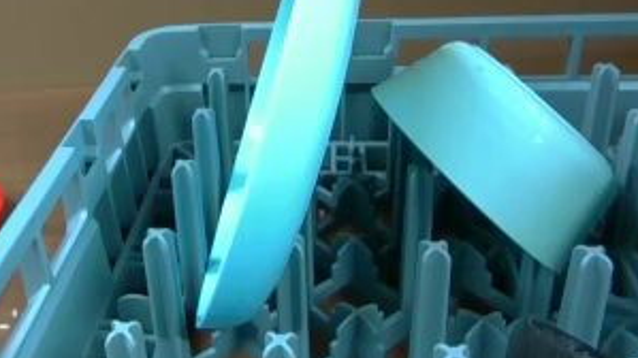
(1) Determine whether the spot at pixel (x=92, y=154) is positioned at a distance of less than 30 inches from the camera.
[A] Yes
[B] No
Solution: A
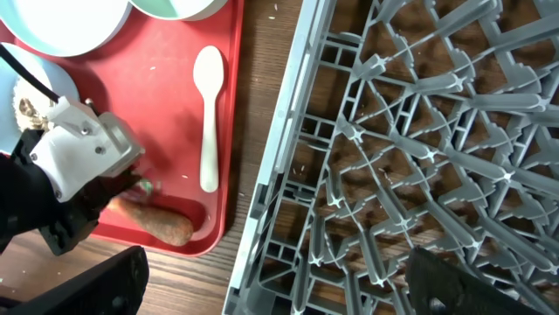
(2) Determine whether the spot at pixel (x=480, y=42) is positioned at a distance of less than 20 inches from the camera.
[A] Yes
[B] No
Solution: A
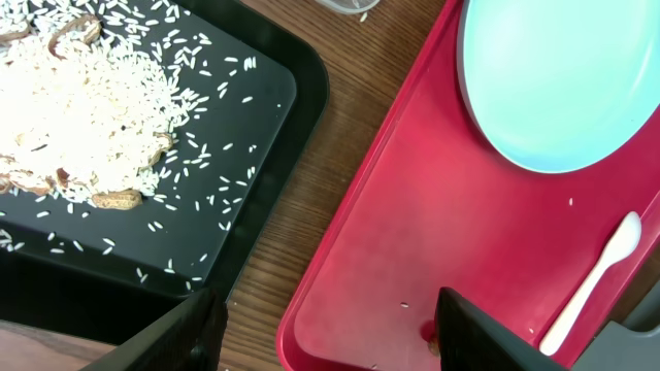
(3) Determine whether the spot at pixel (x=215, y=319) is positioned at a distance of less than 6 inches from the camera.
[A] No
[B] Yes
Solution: B
